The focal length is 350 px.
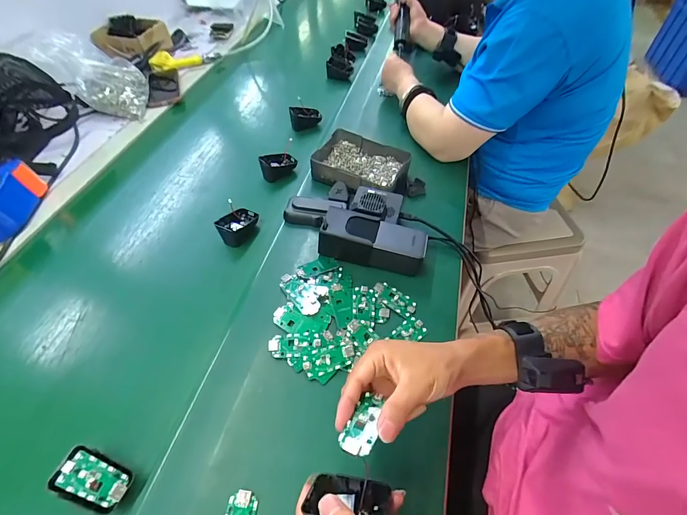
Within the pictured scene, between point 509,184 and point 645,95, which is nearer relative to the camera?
point 509,184

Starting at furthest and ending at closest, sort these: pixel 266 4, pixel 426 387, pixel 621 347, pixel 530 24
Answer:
pixel 266 4 → pixel 530 24 → pixel 621 347 → pixel 426 387

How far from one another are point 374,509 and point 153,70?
1.101 meters

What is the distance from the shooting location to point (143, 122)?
0.791 metres

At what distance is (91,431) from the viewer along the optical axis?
0.622 metres

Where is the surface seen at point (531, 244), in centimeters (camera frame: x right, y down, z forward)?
(48.3, -3.4, 90.1)

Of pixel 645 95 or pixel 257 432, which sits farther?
pixel 645 95

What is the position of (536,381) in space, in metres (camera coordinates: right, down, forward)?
(0.182, 0.117, 0.330)

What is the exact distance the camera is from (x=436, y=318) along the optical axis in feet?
1.599

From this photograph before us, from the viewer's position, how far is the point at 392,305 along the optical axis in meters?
0.496

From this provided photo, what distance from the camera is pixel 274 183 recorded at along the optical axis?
0.666 m

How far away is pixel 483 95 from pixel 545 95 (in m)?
0.099

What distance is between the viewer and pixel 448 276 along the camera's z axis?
1.746ft

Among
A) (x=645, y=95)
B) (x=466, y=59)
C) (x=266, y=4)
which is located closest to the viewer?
(x=466, y=59)

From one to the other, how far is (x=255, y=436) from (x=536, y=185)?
715 millimetres

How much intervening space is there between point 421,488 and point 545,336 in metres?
0.212

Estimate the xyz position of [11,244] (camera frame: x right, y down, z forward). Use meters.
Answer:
(-0.551, -0.021, 0.581)

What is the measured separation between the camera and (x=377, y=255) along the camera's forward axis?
51.6cm

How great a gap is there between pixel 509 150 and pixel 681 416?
1.918 ft

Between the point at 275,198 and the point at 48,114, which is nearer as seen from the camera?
the point at 275,198

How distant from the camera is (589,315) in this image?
392mm

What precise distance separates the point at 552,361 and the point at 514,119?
45.0 cm

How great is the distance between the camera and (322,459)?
38.6 cm
